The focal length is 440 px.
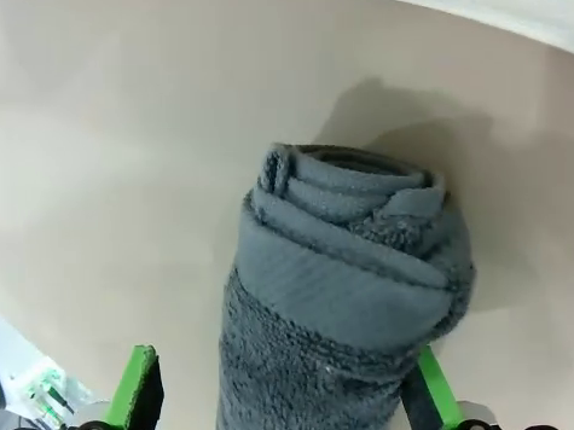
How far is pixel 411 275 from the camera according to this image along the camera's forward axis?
102mm

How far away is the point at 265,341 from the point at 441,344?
0.304 feet

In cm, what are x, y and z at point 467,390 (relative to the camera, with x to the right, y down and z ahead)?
(8.0, 7.8, 17.4)

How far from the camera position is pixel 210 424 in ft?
0.849

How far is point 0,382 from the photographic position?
19.89 inches

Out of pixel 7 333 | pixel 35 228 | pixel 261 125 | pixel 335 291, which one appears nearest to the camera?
pixel 335 291

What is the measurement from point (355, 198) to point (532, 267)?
3.49 inches

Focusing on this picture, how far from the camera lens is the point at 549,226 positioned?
14.0 cm

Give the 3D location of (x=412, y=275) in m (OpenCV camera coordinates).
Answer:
(0.030, 0.014, 0.102)

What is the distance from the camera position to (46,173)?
0.843 ft

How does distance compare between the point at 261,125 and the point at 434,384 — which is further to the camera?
the point at 261,125

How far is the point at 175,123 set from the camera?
19.9cm

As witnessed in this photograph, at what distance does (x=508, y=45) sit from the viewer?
0.130 metres

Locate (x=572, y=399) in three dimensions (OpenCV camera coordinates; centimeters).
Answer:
(12.5, 8.0, 15.2)

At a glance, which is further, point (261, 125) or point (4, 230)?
point (4, 230)

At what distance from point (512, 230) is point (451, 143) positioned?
4.0cm

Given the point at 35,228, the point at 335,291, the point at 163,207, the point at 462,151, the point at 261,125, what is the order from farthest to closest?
the point at 35,228, the point at 163,207, the point at 261,125, the point at 462,151, the point at 335,291

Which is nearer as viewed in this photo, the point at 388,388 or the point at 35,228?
the point at 388,388

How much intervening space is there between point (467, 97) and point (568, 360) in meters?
0.115

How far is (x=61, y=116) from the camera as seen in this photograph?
235mm

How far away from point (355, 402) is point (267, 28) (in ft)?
0.460

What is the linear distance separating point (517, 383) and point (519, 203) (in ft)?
0.265

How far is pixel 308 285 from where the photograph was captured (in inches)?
4.20
